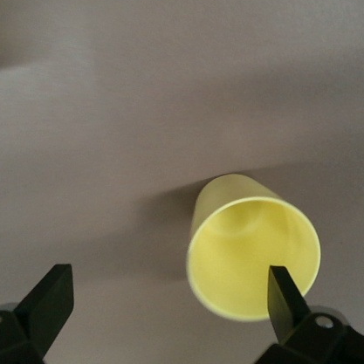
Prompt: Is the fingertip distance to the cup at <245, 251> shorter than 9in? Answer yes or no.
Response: Yes.

